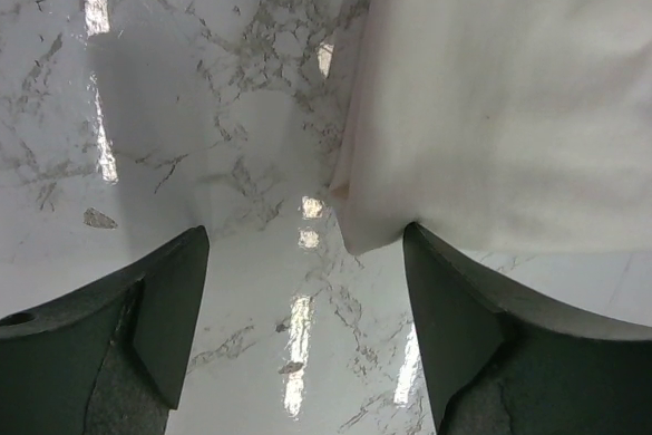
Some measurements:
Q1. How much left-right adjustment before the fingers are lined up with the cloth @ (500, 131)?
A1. Right 67 millimeters.

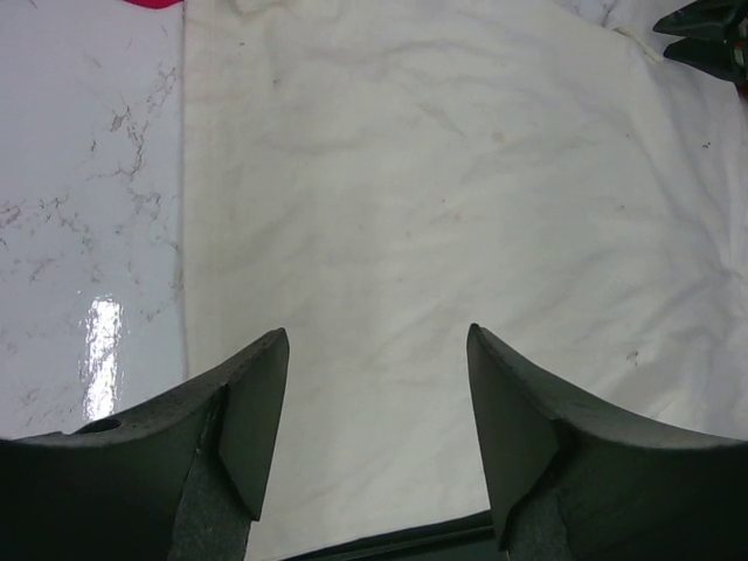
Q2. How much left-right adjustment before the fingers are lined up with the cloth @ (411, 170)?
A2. Right 28 millimeters.

